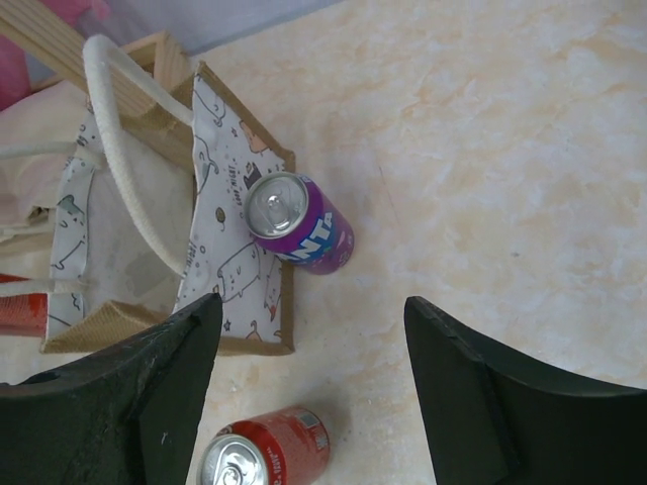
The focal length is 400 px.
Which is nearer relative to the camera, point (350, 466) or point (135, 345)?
point (135, 345)

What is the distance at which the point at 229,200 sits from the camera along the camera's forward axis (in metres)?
0.31

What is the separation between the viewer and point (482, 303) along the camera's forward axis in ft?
1.11

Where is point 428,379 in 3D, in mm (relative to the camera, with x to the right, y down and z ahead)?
(31, 39, 116)

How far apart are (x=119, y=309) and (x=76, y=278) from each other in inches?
3.18

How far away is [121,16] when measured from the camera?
51.4cm

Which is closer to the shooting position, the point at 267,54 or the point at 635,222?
the point at 635,222

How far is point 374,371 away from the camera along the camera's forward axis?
353 mm

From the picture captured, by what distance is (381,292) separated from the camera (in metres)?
0.37

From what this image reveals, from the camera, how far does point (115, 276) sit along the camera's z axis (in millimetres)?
348

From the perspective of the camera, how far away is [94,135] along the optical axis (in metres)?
0.34

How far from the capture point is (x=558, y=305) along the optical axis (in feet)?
1.05

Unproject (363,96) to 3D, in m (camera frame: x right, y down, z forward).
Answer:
(0.044, -0.164, 0.434)

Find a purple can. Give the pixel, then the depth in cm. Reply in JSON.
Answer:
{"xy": [304, 232], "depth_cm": 29.3}

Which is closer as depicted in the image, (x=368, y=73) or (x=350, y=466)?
(x=350, y=466)

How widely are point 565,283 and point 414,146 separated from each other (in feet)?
0.61

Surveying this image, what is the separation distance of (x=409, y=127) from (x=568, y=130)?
0.14m

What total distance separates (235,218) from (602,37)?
1.232 feet
